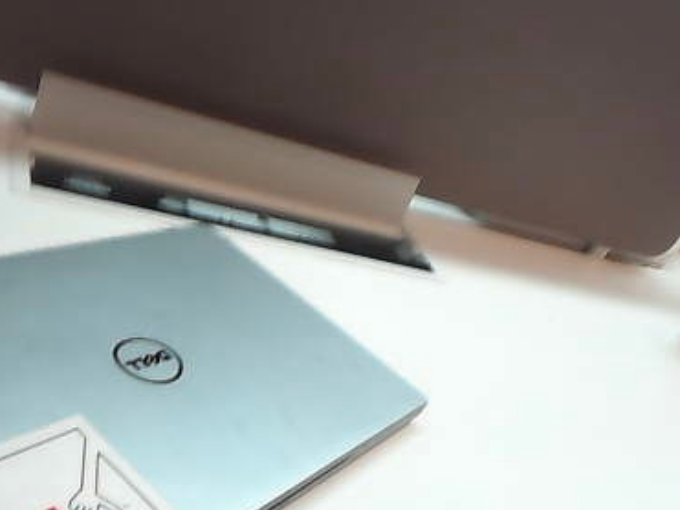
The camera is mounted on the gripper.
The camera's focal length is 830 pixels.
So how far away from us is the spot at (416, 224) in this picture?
Approx. 90.3 cm
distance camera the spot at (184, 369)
Approx. 48.5 cm
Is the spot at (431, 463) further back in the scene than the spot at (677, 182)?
No
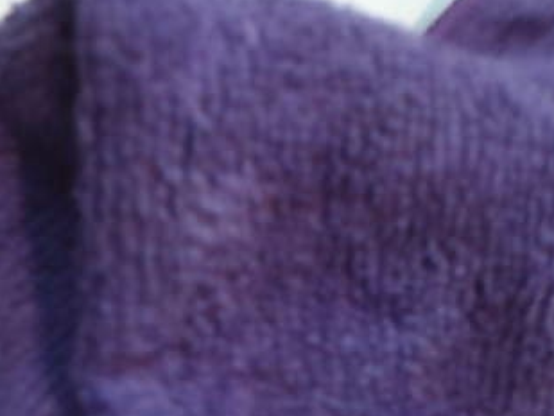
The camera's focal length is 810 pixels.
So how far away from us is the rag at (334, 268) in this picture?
Approx. 10.0 cm
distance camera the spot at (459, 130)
Approx. 10.1 cm
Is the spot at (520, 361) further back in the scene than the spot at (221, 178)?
Yes
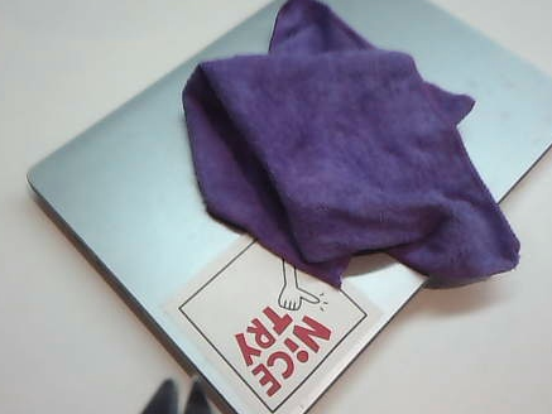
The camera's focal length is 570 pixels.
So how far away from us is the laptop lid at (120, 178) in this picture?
Approx. 36.4 cm
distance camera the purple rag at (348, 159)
Approx. 35.7 cm
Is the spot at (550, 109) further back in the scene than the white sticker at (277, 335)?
Yes
